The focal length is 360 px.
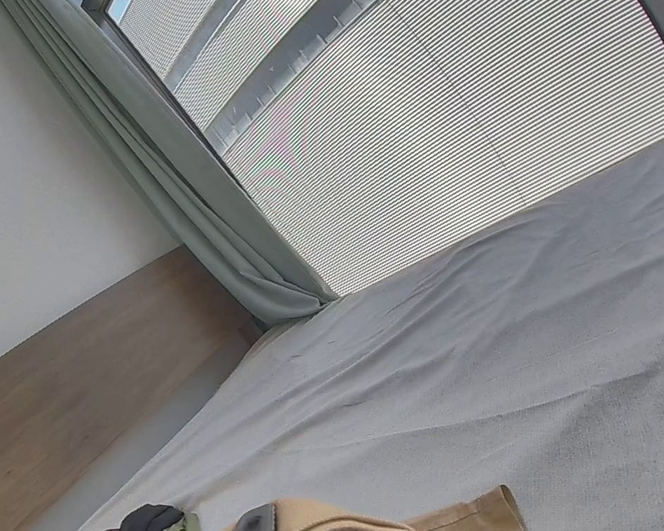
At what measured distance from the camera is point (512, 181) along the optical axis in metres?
0.963

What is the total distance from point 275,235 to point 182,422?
0.672 m

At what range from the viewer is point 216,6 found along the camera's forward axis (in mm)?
1074

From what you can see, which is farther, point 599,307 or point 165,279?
point 165,279

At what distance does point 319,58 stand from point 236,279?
2.455 ft

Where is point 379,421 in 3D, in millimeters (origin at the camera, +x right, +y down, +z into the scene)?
(67, 201, 449)

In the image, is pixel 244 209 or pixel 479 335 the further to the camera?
pixel 244 209

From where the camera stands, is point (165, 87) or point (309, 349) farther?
point (165, 87)

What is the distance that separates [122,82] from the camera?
1.099 meters

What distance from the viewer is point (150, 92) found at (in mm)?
1121

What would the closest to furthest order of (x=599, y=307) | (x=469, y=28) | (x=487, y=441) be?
(x=487, y=441) < (x=599, y=307) < (x=469, y=28)

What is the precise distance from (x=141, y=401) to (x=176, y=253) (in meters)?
0.568

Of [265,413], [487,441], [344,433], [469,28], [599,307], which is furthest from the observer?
[469,28]

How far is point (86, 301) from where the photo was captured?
3.100ft

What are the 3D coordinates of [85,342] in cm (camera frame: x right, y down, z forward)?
(-71.3, 20.9, 88.5)

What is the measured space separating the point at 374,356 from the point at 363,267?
595mm

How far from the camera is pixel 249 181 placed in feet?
4.133

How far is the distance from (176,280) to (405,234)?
31.20 inches

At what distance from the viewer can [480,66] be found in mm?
892

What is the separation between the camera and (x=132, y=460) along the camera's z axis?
2.662 ft

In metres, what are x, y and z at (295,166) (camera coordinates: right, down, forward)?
(-0.115, -0.324, 1.176)

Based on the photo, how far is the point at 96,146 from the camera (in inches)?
48.82

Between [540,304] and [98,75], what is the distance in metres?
1.497
